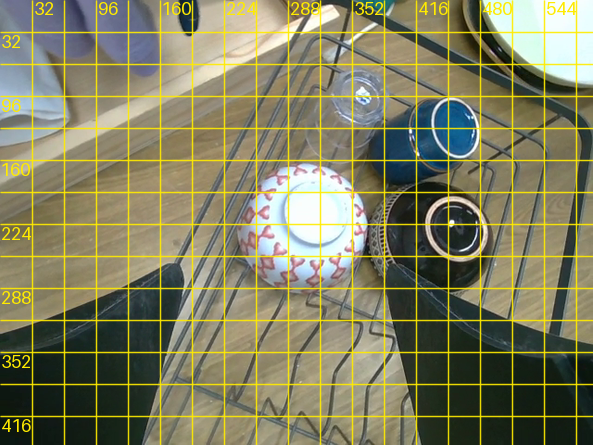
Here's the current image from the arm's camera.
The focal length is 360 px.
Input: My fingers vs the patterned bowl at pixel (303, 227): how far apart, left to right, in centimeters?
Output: Right by 1.0 cm
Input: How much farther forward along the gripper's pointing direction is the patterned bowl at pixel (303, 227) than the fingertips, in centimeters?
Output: 9.2 cm
